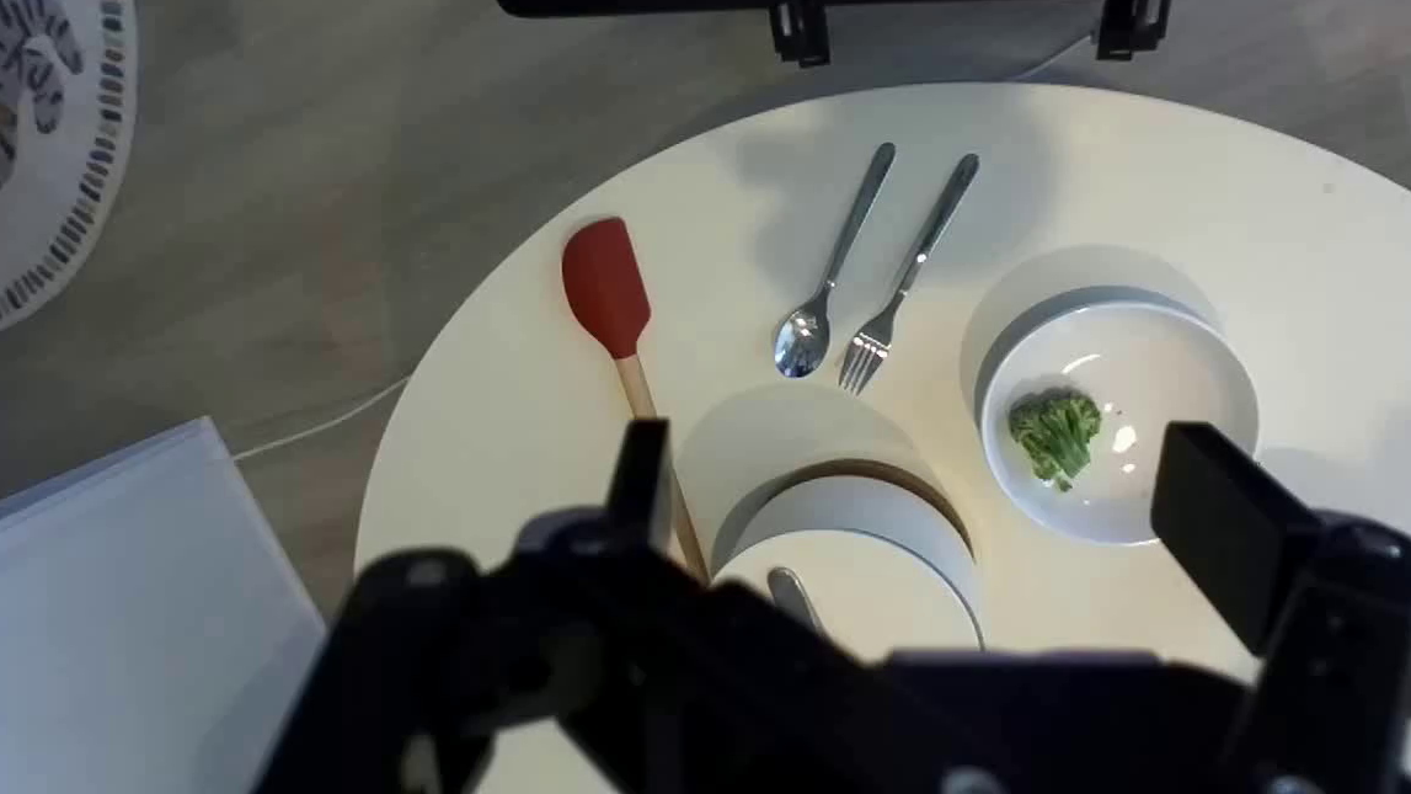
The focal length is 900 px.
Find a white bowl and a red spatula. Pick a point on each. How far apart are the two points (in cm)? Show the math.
White bowl: at (1126, 348), depth: about 64.0 cm
Red spatula: at (607, 297), depth: about 68.9 cm
Gap across the image: about 37.7 cm
Depth gap = 68.9 - 64.0 = 4.9 cm
Distance = sqrt(gap across the image^2 + depth gap^2) = sqrt(37.7^2 + 4.9^2) = 38.0 cm
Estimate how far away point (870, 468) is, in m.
0.71
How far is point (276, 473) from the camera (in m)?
1.76
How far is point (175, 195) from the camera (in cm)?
162.2
